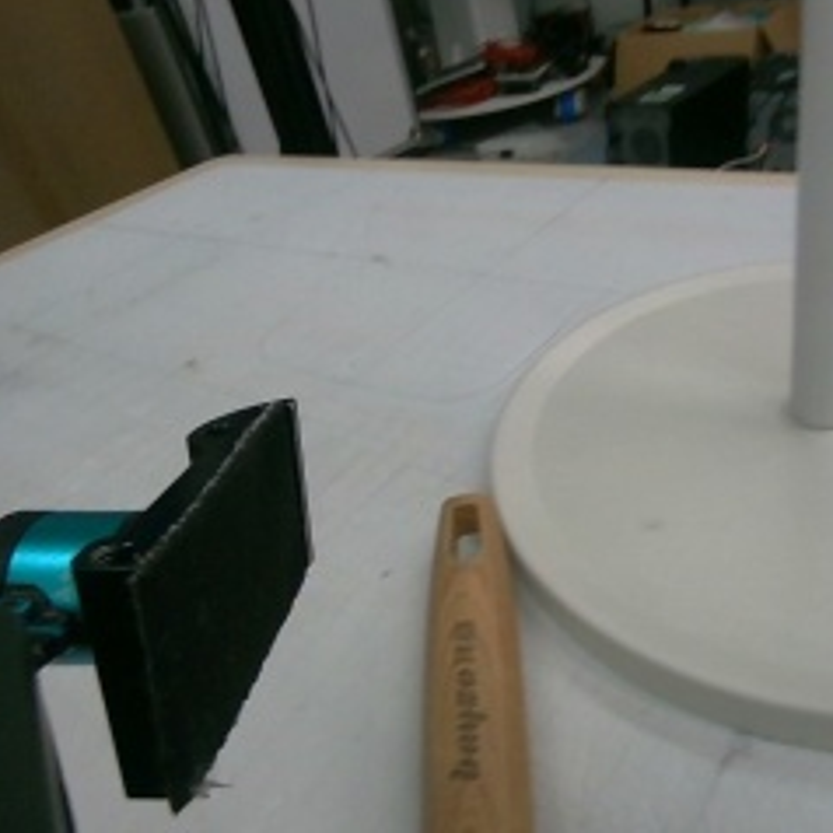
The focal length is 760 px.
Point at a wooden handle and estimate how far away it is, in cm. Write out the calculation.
Pixel: (474, 684)
Endpoints: (428, 663), (519, 663)
Size in pixels = 519 - 428 = 91 px
True size ~ 2.1 cm
Depth = focal length * true size / size in pixels = 760 * 2.1 / 91 = 17.5 cm
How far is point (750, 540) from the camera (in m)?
0.194
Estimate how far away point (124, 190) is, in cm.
190.0
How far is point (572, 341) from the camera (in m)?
0.291
